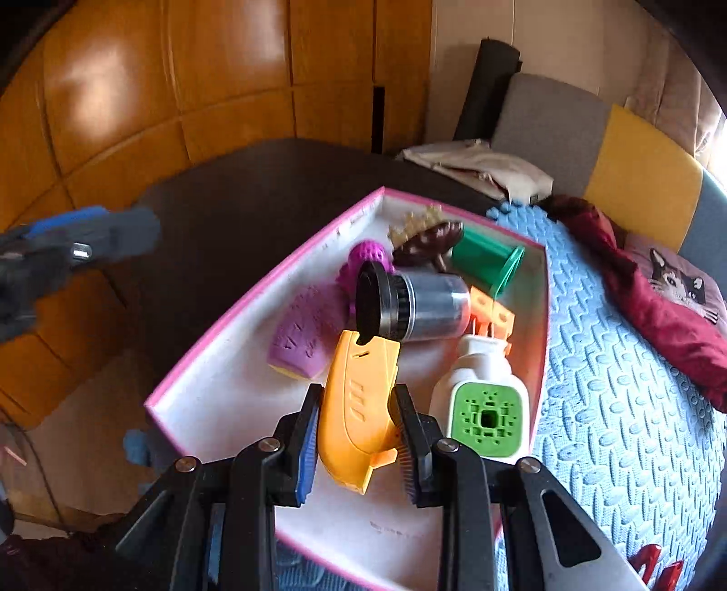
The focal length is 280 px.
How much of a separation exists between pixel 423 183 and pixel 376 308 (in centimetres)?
34.7

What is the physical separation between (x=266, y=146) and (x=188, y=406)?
28.42 inches

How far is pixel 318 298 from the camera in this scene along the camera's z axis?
0.174m

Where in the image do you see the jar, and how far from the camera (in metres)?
(409,303), 0.151 metres

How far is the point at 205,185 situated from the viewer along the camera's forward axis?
45.1 centimetres

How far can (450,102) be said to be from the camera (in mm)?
1000

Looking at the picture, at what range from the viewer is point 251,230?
312 millimetres

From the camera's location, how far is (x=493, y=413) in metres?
0.110

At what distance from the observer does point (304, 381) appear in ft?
0.548

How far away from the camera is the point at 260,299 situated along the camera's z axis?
0.604 ft

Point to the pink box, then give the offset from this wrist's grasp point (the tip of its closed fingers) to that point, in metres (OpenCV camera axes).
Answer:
[218,346], offset (-0.090, -0.018, 0.033)

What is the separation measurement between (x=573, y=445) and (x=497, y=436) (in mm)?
100

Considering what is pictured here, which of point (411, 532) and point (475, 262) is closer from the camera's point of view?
point (411, 532)

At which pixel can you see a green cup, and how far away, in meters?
[489, 264], 0.206 meters

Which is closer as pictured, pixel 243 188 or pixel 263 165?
pixel 243 188

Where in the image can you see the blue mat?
[627, 409]

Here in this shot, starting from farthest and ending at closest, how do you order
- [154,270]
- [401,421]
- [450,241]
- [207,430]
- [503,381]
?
1. [154,270]
2. [450,241]
3. [207,430]
4. [503,381]
5. [401,421]

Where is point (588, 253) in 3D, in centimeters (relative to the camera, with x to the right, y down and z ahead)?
(32.6, -8.9, 28.5)

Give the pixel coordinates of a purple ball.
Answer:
(368,257)

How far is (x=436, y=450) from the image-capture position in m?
0.075

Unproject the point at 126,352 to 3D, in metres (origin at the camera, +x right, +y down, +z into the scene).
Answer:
(-0.205, 0.032, 0.184)

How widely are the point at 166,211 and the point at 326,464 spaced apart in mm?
509
